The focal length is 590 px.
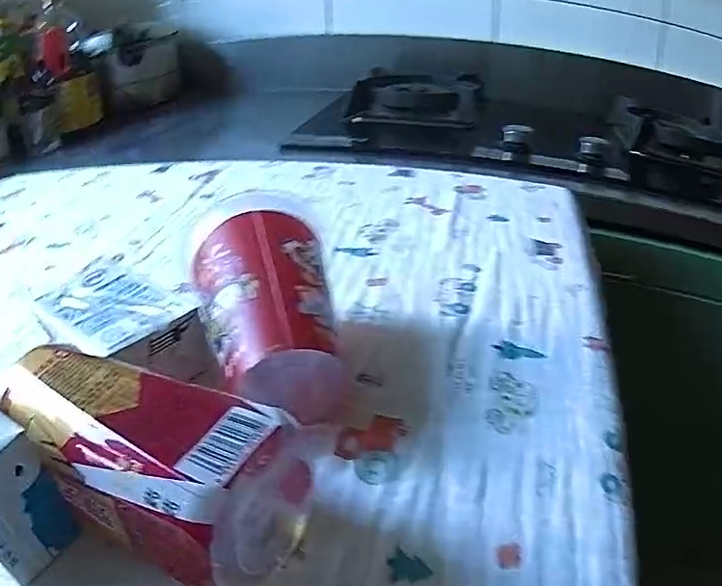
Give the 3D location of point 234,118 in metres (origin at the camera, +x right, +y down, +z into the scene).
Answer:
(-0.207, -0.305, 0.970)

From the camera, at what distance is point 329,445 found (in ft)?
0.914

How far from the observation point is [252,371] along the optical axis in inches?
10.20

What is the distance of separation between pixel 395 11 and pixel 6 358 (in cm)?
101.2

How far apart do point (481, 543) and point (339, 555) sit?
60 mm

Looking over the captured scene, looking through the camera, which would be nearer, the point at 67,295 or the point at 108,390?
the point at 108,390

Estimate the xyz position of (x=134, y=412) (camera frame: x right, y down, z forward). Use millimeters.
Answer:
(-84, 42, 205)

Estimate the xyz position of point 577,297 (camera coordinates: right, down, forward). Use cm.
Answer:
(15.5, -0.2, 41.0)

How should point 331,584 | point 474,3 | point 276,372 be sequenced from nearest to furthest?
1. point 331,584
2. point 276,372
3. point 474,3

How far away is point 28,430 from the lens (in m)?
0.213

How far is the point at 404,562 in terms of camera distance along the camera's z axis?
0.219m

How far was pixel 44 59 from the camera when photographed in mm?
910

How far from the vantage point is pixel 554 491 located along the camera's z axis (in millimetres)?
251

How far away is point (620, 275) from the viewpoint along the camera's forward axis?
69.8cm

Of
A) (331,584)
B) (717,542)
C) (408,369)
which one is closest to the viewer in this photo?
(331,584)

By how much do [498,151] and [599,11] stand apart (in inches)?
19.82

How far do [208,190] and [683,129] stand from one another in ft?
2.328

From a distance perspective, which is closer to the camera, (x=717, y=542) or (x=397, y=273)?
(x=397, y=273)

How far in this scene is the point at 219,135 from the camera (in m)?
0.868

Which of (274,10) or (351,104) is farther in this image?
(274,10)

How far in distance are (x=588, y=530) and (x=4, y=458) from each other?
0.243 metres

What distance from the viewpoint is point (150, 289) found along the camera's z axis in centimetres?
33.5

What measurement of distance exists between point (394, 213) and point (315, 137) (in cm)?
33.5
